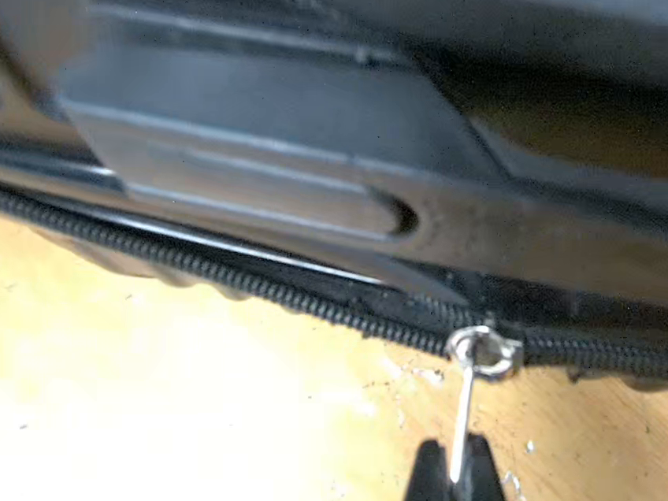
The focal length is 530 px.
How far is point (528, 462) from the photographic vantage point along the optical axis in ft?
0.619

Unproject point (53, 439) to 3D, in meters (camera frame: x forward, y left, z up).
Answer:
(0.205, 0.090, -0.056)

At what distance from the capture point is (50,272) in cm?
22.6

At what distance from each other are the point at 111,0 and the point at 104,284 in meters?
0.174

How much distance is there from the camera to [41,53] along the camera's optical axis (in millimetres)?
74

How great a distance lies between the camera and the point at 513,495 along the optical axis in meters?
0.185

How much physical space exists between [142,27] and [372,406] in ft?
0.519

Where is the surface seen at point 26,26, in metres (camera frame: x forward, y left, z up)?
(0.071, 0.038, 0.027)

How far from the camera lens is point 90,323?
0.218m

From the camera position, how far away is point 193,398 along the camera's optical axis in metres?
0.205

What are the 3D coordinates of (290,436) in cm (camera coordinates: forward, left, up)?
(19.8, 1.3, -5.8)

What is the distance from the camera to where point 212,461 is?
0.648 feet

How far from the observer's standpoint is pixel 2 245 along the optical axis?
233 millimetres

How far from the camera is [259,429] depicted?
0.655 ft

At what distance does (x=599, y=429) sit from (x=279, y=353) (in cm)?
12.0

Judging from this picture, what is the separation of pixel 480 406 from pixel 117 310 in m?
0.139

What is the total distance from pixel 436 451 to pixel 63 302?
0.176 metres
